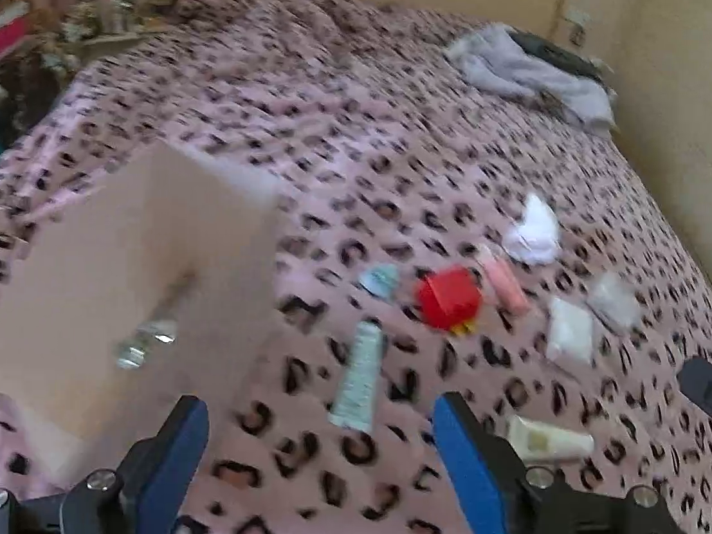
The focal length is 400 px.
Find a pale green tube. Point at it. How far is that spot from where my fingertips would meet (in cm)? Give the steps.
Where the fingertips would meet: pixel (321, 399), depth ~ 13.1 cm
Pale green tube: pixel (360, 372), depth ~ 37.2 cm
Forward = object depth - fingertip depth = 37.2 - 13.1 = 24.1 cm
Right of the fingertips ~ 3.7 cm
Down from the fingertips ~ 3.9 cm
Distance = sqrt(forward**2 + right**2 + down**2) = sqrt(24.1**2 + 3.7**2 + 3.9**2) = 24.7 cm
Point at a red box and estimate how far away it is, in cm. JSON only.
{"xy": [449, 298], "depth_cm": 39.5}
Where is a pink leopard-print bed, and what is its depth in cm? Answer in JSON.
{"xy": [332, 136], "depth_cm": 63.2}
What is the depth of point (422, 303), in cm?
42.5
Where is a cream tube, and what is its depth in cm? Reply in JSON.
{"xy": [548, 439], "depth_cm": 33.8}
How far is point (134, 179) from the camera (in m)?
0.223
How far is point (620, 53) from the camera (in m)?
1.296
